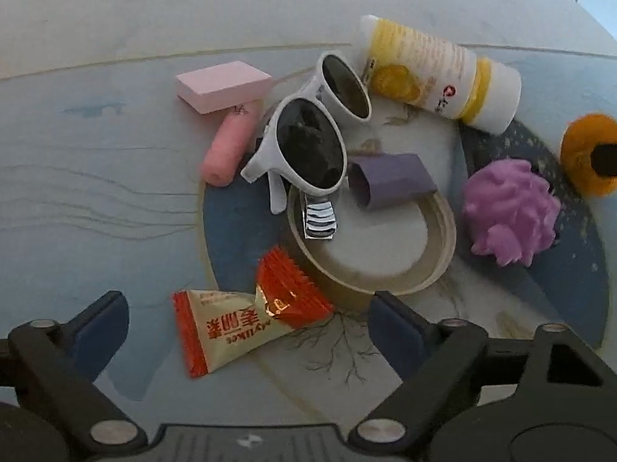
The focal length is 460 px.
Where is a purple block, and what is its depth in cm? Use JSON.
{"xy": [393, 180], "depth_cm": 18.8}
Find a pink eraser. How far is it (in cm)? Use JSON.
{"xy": [223, 86], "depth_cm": 23.2}
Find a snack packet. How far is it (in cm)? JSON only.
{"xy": [241, 326], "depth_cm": 16.3}
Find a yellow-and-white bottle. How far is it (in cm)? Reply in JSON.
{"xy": [436, 76], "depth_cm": 23.9}
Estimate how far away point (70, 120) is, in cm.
23.7
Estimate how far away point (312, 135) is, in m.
0.192
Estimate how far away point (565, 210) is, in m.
0.234
